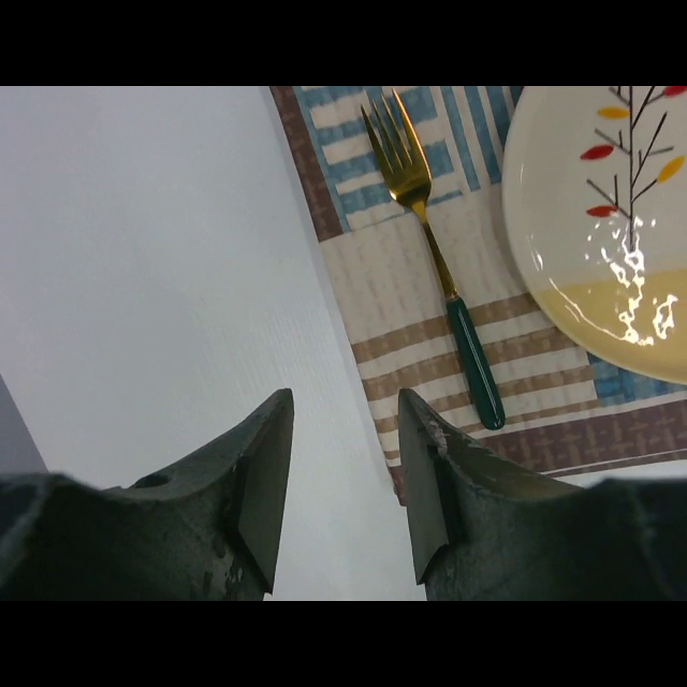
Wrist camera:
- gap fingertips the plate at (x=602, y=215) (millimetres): 164
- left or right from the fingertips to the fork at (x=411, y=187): right
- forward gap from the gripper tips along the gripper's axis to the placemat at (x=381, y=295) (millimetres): 96
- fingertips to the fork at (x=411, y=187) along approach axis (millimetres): 131
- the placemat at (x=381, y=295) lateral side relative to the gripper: right
